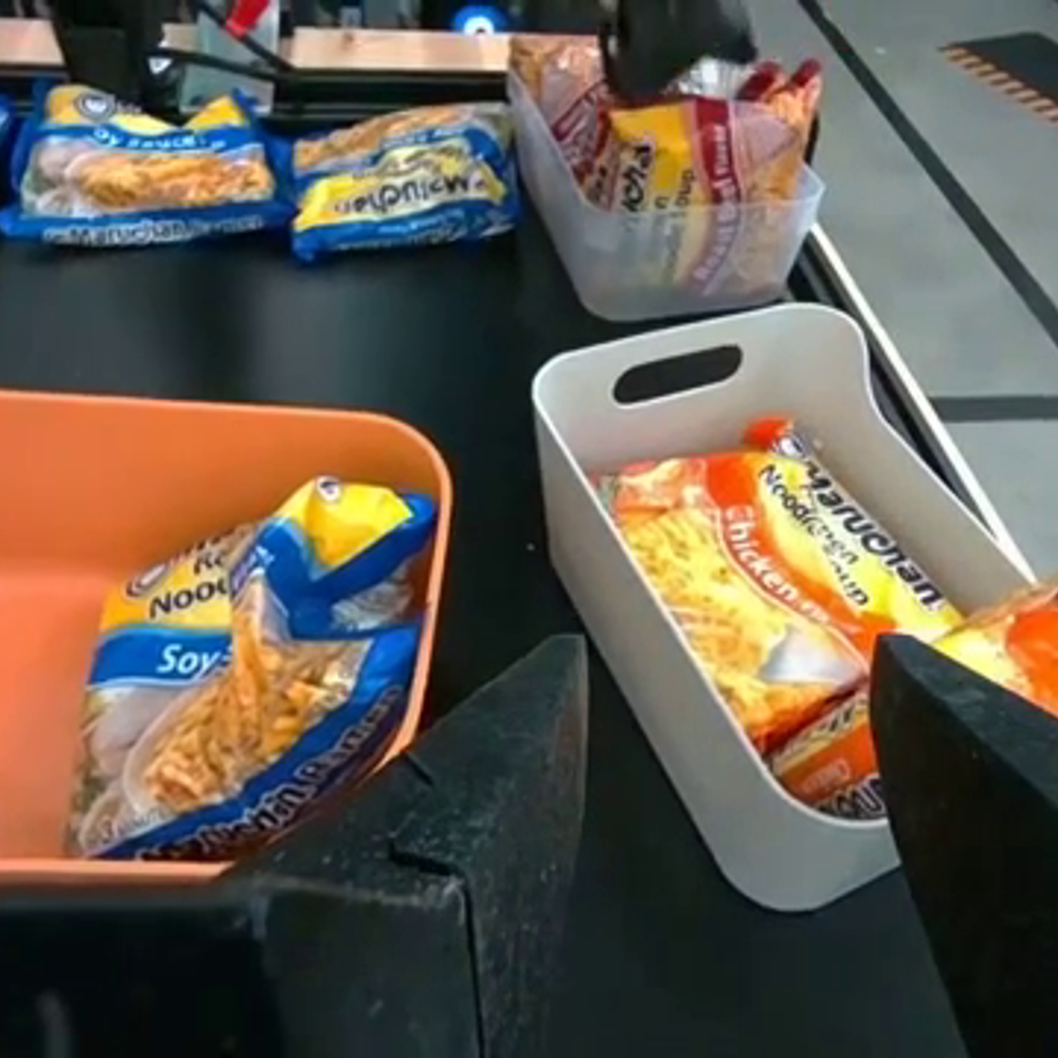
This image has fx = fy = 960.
Considering the location of the blue-and-yellow packet near column 404, row 177, what displacement along the camera's left/right, up/down and forward/back would the white bin near column 612, row 245 need to reach it? [metres] Answer: left 0.114 m / up 0.054 m / forward 0.060 m
Is the width of the blue-and-yellow packet near column 404, row 177 shorter than 0.2 m? Reply YES or NO. Answer: YES
The direction from the orange ramen packet near column 780, row 574 to the blue-and-yellow packet near column 404, row 177 in the image: down or up? Answer: up
Is the white bin near column 612, row 245 on the right-hand or left-hand side of the orange ramen packet near column 780, row 574 in this picture? Answer: left
If the orange ramen packet near column 780, row 574 were pushed to the blue-and-yellow packet near column 404, row 177, would it move closer to the viewer or farther from the viewer? Answer: farther
